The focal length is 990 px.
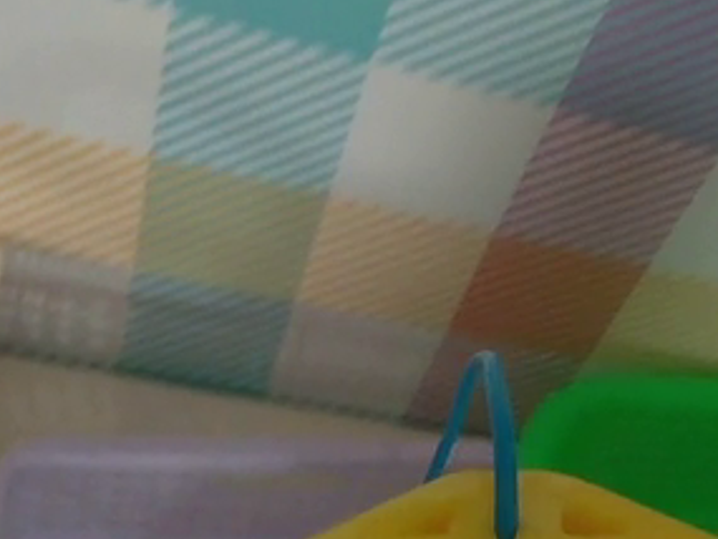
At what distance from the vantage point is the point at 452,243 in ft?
1.703

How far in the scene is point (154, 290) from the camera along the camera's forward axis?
0.568m

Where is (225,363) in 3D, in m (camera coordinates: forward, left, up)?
(0.613, 0.077, -0.054)

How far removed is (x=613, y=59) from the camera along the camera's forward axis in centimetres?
42.0

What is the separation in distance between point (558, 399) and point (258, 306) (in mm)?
174

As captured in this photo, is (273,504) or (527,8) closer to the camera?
(527,8)

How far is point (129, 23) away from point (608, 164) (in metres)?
0.228

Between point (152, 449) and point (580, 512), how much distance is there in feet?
1.396

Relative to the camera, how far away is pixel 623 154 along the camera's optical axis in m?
0.463

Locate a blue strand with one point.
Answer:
(507, 469)

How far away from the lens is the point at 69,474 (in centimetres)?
48.5

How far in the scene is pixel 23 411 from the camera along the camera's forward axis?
57.9 cm

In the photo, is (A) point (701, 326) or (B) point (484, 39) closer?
(B) point (484, 39)

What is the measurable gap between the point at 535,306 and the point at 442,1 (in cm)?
20.9

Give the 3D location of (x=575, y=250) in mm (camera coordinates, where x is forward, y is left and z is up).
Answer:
(517, -115, 10)

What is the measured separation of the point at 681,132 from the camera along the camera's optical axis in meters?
0.449

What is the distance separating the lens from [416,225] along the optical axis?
20.12 inches

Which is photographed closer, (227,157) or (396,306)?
(227,157)
